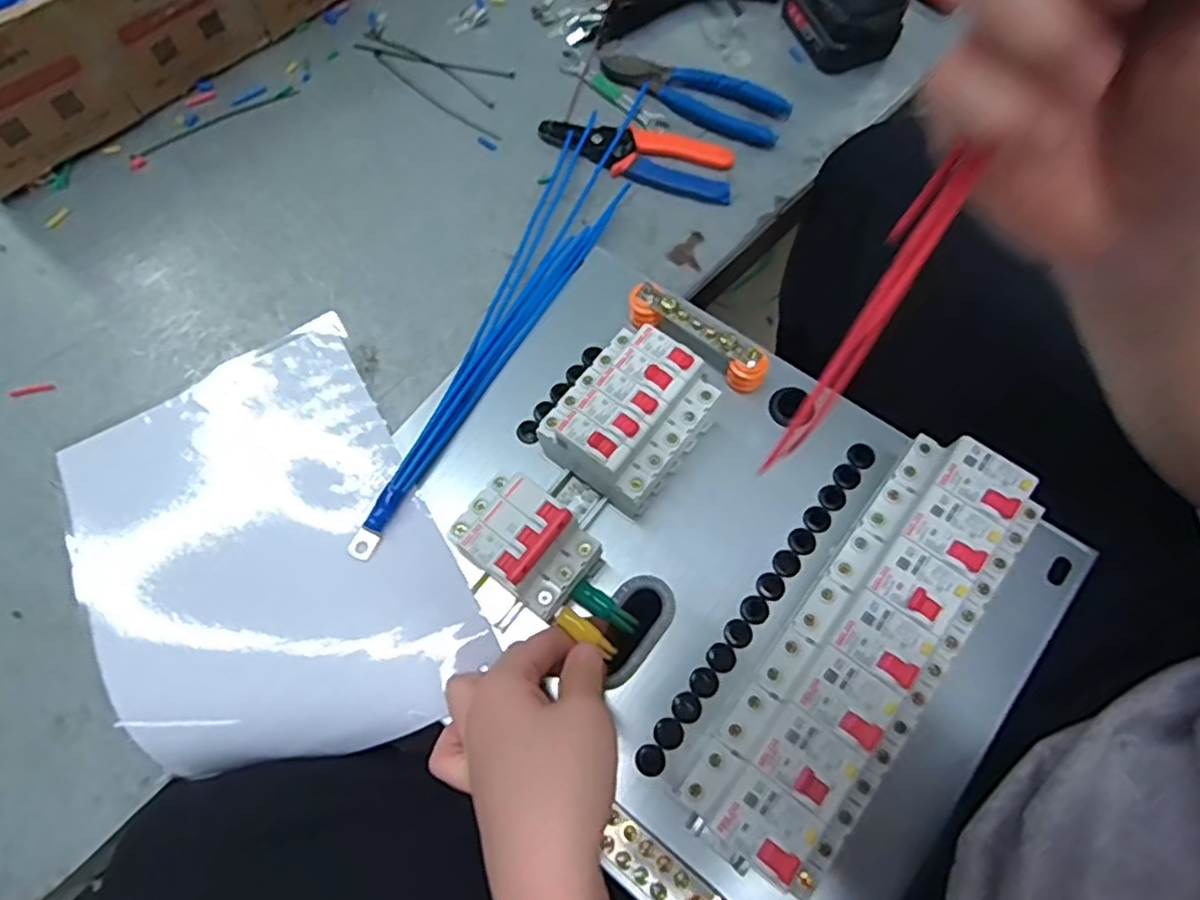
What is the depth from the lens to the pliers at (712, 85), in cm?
59.3
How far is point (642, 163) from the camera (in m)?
0.57
